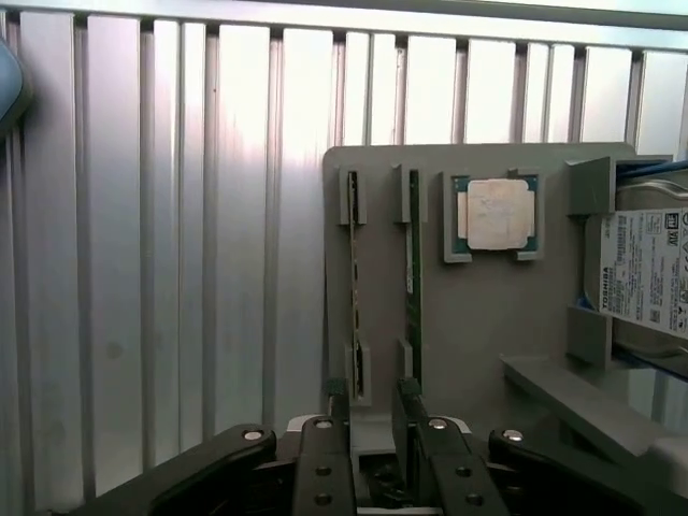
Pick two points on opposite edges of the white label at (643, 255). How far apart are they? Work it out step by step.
Physical span ~ 6.1 cm
Edges: (643, 211), (643, 325)
Span in pixels = 325 - 211 = 114 px
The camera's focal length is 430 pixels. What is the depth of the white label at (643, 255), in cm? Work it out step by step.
Distance = focal length * physical span / span in pixels = 430 * 6.1 / 114 = 23.0 cm
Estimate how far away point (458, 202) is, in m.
0.260
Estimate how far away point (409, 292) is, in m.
0.263
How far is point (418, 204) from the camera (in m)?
0.245
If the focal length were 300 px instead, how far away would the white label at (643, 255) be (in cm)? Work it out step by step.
Distance = focal length * physical span / span in pixels = 300 * 6.1 / 114 = 16.1 cm
